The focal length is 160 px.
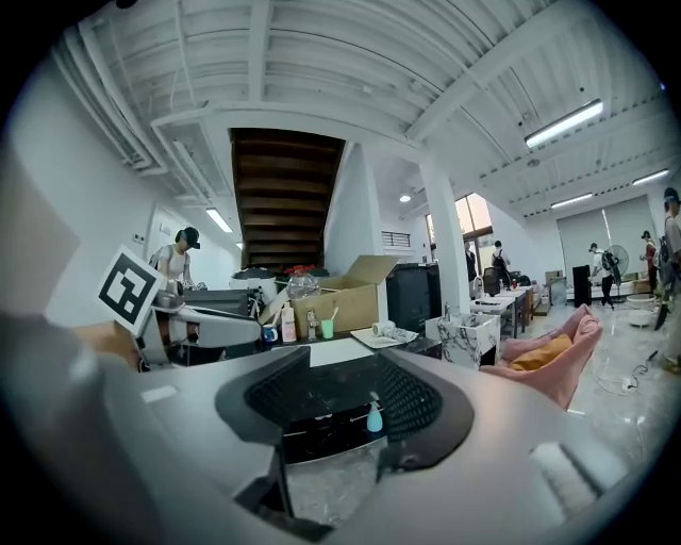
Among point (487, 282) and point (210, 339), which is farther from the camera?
point (487, 282)

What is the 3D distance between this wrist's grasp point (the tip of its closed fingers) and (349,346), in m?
0.68

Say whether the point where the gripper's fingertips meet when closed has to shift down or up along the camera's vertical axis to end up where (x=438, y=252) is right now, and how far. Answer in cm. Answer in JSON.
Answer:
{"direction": "up", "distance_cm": 23.4}

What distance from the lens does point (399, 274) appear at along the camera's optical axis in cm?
147.3

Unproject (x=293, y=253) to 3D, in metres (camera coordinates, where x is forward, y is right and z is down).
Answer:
(2.798, -0.894, -0.276)

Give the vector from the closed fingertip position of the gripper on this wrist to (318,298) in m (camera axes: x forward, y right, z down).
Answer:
(0.823, -0.136, 0.120)

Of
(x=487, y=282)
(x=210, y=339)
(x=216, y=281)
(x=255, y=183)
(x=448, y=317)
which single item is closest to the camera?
(x=210, y=339)

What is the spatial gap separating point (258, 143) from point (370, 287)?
1.84m

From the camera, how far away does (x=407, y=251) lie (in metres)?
6.85

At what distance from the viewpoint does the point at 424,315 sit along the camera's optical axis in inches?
59.21

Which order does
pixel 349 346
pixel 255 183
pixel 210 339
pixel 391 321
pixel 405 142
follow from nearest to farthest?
pixel 210 339
pixel 349 346
pixel 391 321
pixel 405 142
pixel 255 183

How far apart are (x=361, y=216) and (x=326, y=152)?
920mm

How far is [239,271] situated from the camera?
158.9 centimetres

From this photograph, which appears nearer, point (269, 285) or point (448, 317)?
point (448, 317)

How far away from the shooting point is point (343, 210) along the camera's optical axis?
2037 mm

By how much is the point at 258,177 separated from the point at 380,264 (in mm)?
1829

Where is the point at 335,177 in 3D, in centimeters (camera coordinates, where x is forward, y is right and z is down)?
(186.9, -9.3, -116.5)

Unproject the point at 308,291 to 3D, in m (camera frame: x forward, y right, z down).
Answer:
(1.073, -0.238, 0.149)

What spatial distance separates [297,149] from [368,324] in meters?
1.92

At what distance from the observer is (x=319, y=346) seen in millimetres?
729

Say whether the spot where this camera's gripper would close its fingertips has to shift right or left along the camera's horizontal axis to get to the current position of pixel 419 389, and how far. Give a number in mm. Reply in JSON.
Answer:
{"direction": "right", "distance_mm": 42}

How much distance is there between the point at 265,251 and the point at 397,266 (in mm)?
2091

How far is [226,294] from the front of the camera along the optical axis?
87.4 cm

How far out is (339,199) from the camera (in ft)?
7.04

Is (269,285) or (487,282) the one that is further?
(487,282)

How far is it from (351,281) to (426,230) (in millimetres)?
6734

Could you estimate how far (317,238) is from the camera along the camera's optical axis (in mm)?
2621
